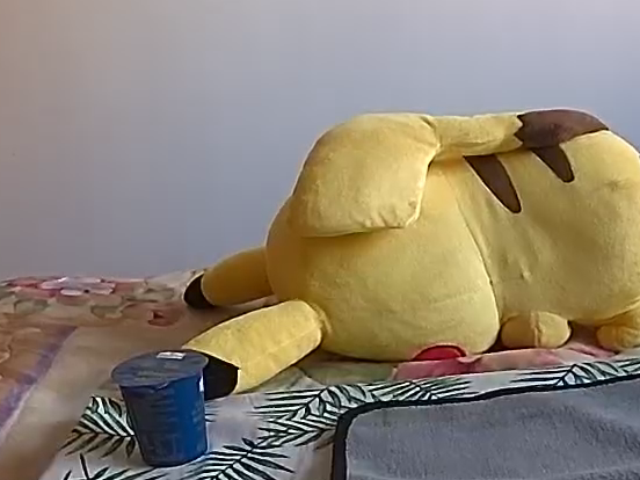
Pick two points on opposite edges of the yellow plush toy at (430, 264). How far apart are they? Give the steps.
Physical size ≈ 20.8 cm
Edge pixels: (413, 114), (440, 346)
Apparent size = √((440 - 413)² + (346 - 114)²) = 234 px
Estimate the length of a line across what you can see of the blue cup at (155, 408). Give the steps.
Physical size ≈ 5.3 cm
Edge pixels: (124, 408), (203, 408)
Apparent size = 203 - 124 = 79 px
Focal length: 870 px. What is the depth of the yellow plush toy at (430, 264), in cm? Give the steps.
Depth = focal length × physical size / apparent size = 870 × 20.8 / 234 = 77.3 cm
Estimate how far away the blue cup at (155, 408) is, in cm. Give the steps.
Depth = focal length × physical size / apparent size = 870 × 5.3 / 79 = 58.4 cm
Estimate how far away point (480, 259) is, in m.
0.753
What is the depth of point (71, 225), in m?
1.766
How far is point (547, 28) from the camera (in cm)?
164.4
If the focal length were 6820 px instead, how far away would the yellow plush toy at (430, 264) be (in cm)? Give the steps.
Depth = focal length × physical size / apparent size = 6820 × 20.8 / 234 = 606.2 cm
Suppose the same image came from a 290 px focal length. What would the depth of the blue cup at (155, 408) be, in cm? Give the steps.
Depth = focal length × physical size / apparent size = 290 × 5.3 / 79 = 19.5 cm
